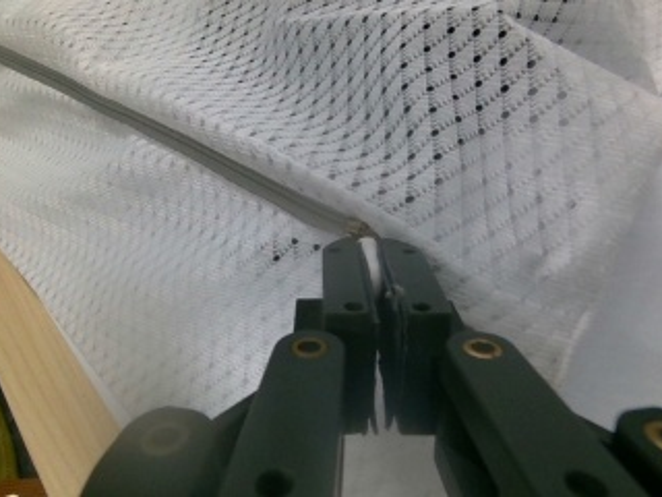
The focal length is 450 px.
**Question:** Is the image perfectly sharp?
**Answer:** No, slightly soft and grainy

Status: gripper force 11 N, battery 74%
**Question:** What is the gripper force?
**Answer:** 11 N

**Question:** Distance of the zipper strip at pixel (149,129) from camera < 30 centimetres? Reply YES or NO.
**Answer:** YES

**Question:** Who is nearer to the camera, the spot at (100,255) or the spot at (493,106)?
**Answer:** The spot at (493,106)

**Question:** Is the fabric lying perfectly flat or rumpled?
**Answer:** Rumpled

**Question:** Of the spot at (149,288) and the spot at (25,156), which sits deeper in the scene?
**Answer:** The spot at (25,156)

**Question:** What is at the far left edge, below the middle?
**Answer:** A light wood-coloured surface

